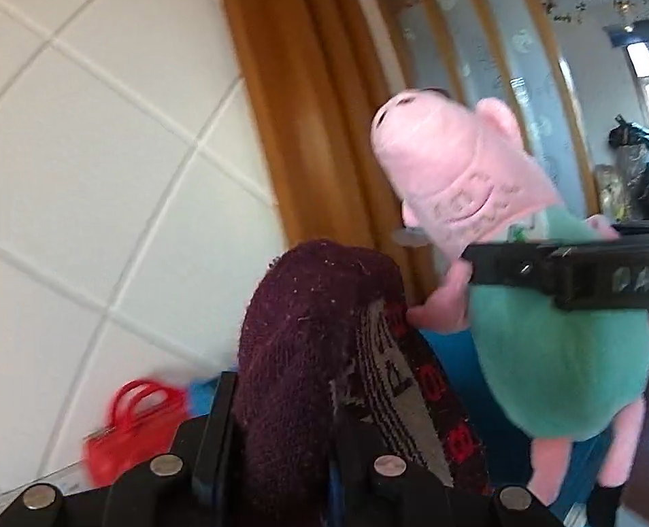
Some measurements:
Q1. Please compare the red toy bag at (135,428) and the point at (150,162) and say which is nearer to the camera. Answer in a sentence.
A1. Comparing how far the red toy bag at (135,428) and the point at (150,162) are from the camera, the nearer is the red toy bag at (135,428).

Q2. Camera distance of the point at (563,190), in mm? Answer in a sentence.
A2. Seen from the camera, the point at (563,190) lies at a depth of 1360 mm.

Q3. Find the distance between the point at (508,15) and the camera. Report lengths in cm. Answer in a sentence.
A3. The estimated depth of the point at (508,15) from the camera is 126.3 cm.

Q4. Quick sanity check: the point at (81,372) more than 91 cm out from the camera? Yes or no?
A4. No

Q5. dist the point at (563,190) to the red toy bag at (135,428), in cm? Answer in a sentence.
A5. The point at (563,190) and the red toy bag at (135,428) are 152.7 cm apart.

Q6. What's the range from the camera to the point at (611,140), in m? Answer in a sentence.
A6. Along the camera's viewing axis, the point at (611,140) is 2.929 m out.

